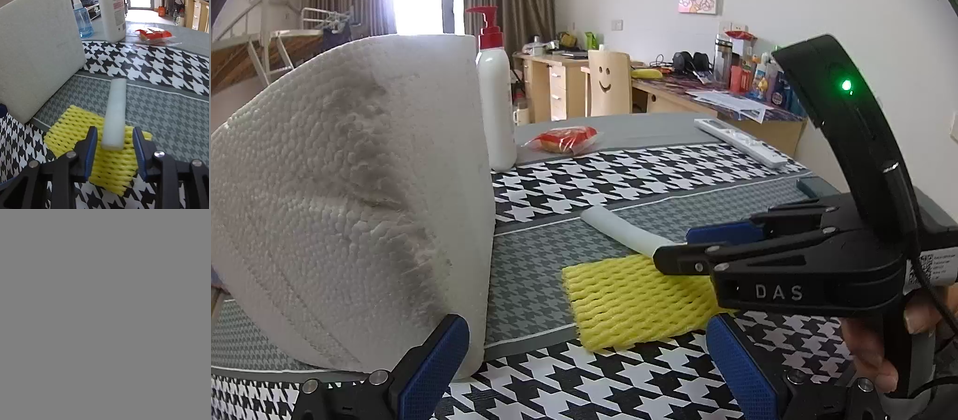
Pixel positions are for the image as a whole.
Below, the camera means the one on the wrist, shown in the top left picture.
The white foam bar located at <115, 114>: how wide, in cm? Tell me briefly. The white foam bar located at <115, 114> is roughly 2.3 cm across.
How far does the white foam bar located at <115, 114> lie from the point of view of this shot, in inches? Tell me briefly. The depth of the white foam bar located at <115, 114> is 5.6 in.
